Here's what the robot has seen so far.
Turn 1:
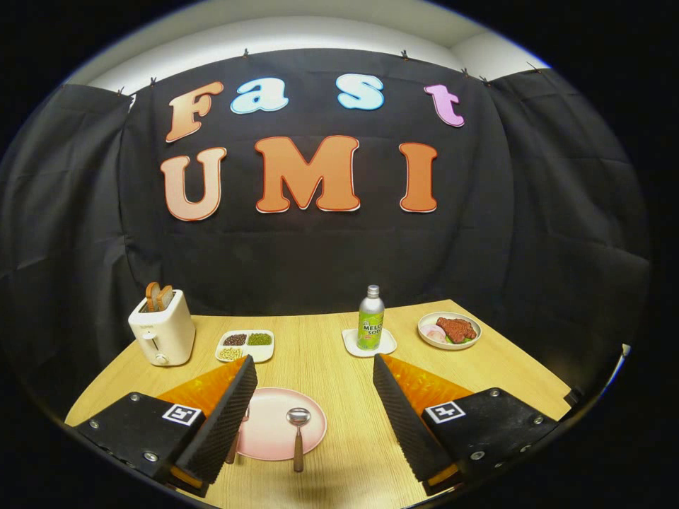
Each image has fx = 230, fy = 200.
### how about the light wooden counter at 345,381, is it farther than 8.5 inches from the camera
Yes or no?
yes

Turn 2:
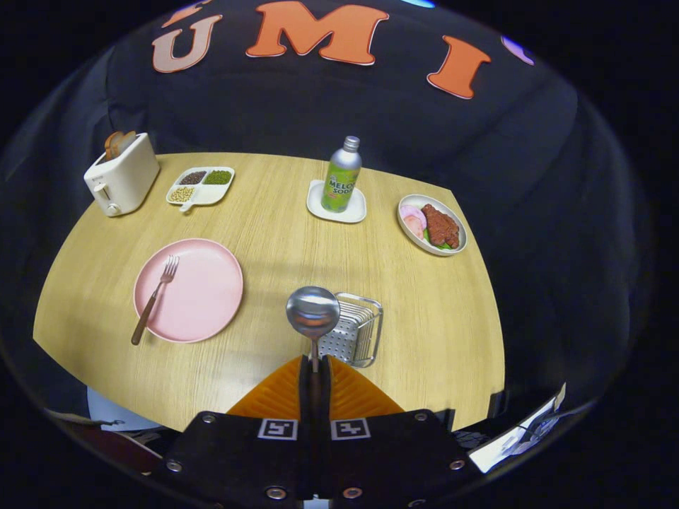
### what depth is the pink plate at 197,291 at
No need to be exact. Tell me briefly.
The depth is 13 inches.

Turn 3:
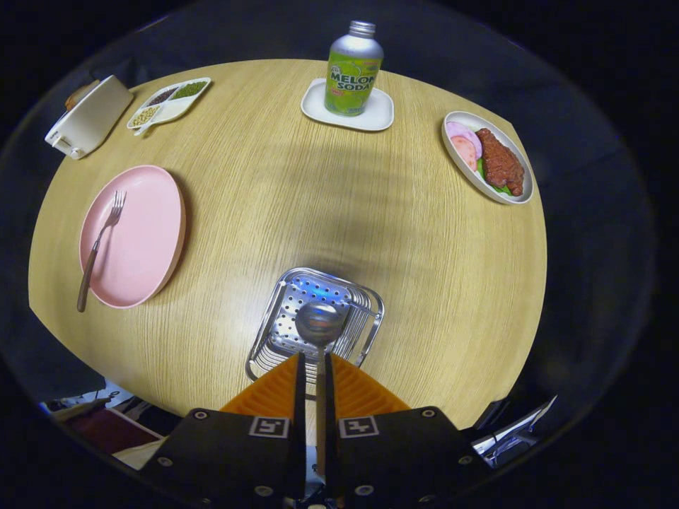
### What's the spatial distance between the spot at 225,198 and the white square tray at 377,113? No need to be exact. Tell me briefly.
Somewhere around 10 inches.

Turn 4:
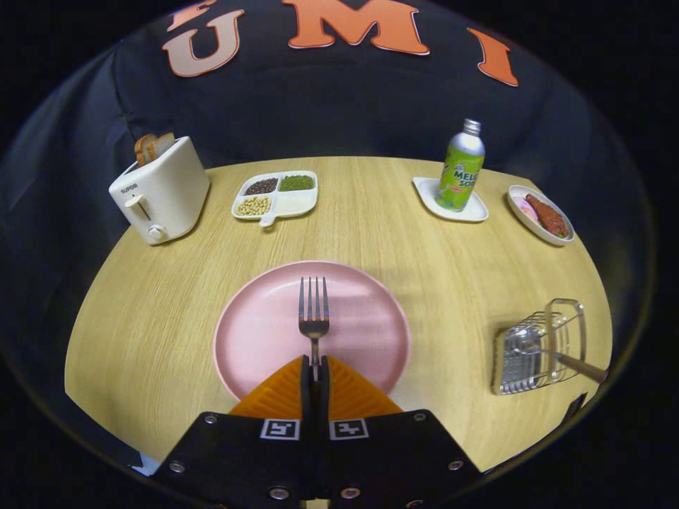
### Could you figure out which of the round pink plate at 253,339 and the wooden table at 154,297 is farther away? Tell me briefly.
The wooden table sits farther back.

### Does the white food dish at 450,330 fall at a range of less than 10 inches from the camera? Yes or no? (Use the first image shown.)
no

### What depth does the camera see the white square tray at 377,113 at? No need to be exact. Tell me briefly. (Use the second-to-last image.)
Around 11 inches.

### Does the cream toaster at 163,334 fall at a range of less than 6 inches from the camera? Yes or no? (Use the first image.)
no

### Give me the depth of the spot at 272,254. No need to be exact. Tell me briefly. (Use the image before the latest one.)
Estimated at 9 inches.

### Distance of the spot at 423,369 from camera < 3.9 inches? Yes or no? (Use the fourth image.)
no

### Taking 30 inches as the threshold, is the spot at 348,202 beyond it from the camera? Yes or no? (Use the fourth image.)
no

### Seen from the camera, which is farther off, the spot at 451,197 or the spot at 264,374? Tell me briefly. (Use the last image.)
I'd go with the spot at 451,197.

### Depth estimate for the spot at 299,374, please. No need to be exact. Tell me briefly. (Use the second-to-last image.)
The depth is 4 inches.

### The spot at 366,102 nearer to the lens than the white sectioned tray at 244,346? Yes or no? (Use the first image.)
no

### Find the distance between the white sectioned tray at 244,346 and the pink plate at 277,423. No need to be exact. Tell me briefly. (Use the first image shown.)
About 11 inches, straight-line.

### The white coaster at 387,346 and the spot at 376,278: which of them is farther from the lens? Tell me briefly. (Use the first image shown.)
The more distant is the spot at 376,278.

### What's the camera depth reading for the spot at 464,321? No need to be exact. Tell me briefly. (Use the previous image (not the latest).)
10 inches or so.

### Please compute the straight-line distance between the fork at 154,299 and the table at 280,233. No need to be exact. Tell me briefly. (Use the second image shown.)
Around 11 inches, point to point.

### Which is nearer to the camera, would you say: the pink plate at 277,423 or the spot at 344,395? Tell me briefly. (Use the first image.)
Pretty sure it's the pink plate at 277,423.

